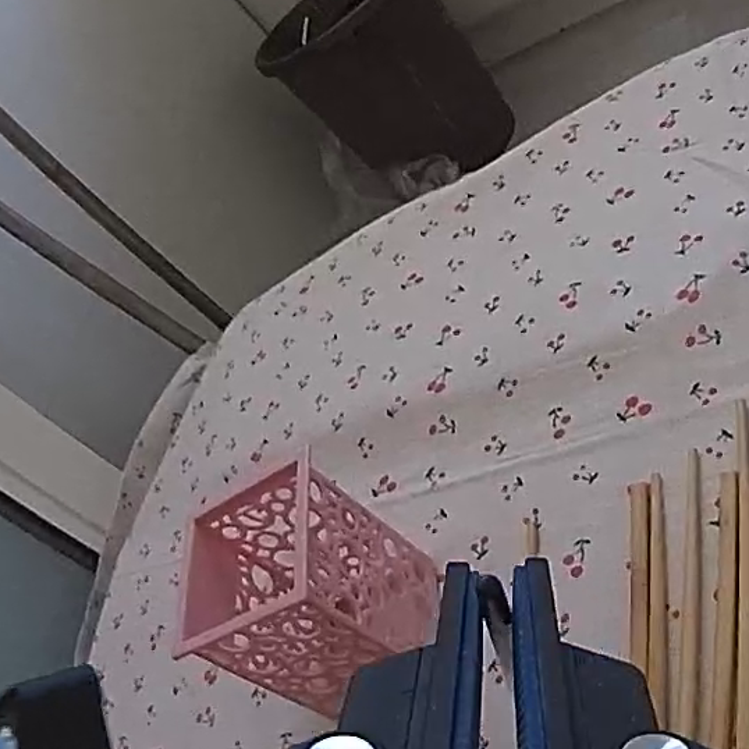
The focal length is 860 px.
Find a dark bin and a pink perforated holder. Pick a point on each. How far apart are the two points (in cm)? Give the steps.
Dark bin: pixel (369, 49), depth ≈ 97.7 cm
Pink perforated holder: pixel (300, 589), depth ≈ 31.2 cm
Difference across the image ≈ 48.6 cm
Depth difference = 97.7 - 31.2 = 66.5 cm
Distance = √(difference across the image² + depth difference²) = √(48.6² + 66.5²) = 82.4 cm
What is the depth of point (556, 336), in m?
0.453
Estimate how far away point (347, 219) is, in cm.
115.3
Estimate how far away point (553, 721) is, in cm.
8.9
